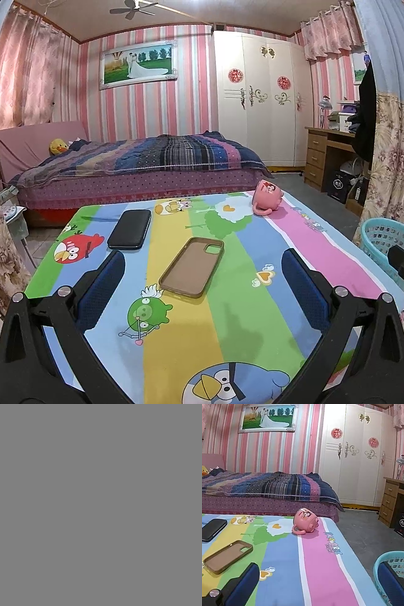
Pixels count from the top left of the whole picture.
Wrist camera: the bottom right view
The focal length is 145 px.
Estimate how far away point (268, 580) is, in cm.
28.7
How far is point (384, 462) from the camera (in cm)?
252.8
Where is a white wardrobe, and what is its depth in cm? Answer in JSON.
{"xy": [355, 460], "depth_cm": 248.2}
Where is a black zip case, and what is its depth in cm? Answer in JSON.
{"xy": [210, 529], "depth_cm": 41.7}
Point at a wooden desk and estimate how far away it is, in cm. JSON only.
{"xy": [394, 500], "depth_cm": 189.9}
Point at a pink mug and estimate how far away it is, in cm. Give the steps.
Position in the image: (307, 521)
Endpoints: (292, 520), (318, 524)
Apparent span = √((318 - 292)² + (524 - 520)²) = 26 px
Real span ≈ 9.1 cm
Depth = focal length · real span / apparent span = 145 · 9.1 / 26 = 50.8 cm
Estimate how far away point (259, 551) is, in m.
0.382
